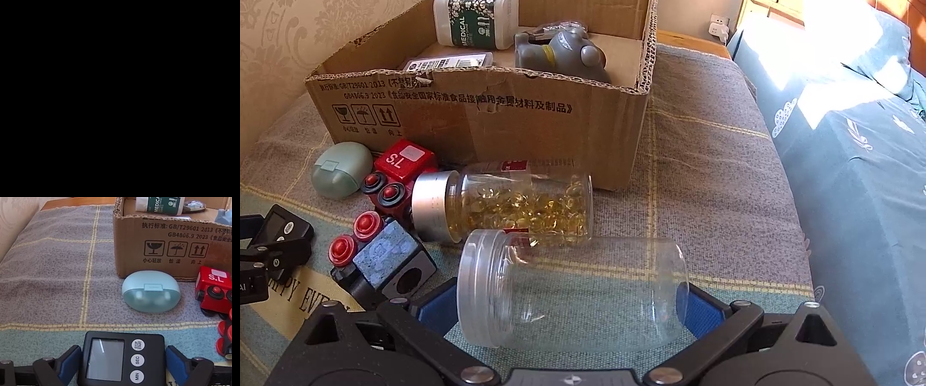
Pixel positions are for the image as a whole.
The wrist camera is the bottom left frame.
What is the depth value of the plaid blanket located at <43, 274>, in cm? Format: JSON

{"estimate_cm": 22.2}

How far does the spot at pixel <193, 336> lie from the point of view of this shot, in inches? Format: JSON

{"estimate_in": 6.6}

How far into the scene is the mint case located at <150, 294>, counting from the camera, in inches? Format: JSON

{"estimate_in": 7.0}

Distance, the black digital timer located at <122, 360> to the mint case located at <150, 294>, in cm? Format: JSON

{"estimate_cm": 6.8}

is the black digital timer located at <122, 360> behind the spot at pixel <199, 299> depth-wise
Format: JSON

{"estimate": false}

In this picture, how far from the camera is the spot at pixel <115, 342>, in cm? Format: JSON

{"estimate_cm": 15.2}

